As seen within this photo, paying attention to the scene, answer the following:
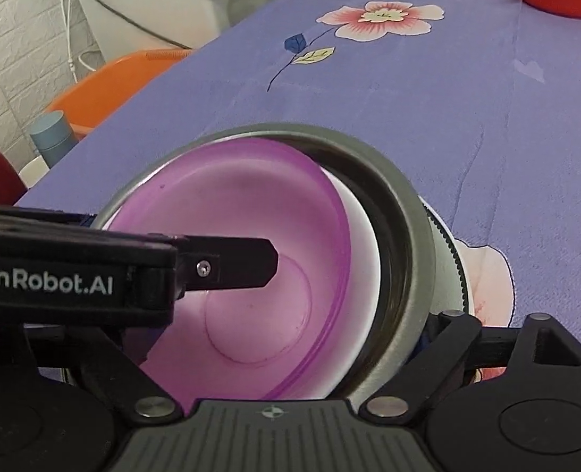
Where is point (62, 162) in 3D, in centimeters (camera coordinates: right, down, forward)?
(-22.8, -6.9, 34.6)

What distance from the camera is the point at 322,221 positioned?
0.126m

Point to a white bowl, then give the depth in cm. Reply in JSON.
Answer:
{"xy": [361, 251], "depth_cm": 11.8}

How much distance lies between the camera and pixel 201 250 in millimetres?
112

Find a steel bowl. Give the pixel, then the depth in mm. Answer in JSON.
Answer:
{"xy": [403, 220], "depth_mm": 124}

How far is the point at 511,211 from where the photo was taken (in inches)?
8.07

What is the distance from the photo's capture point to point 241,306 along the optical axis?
144 millimetres

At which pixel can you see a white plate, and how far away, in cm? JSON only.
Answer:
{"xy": [449, 255], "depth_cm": 13.5}

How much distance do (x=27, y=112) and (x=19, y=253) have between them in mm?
962

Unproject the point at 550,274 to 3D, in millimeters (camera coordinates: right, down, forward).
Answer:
(134, 23, 173)

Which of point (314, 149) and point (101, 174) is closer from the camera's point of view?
point (314, 149)

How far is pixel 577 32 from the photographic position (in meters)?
0.351

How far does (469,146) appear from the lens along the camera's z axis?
9.80 inches

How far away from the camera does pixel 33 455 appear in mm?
42

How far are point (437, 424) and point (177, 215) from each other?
12.0 centimetres

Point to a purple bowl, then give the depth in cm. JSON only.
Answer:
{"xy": [232, 209], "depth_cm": 14.6}

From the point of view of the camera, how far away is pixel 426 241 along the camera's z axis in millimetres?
120

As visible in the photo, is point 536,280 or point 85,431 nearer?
point 85,431

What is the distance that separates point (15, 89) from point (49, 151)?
0.482 m

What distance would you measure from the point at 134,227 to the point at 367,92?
0.247 m

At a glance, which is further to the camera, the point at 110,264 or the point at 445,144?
the point at 445,144
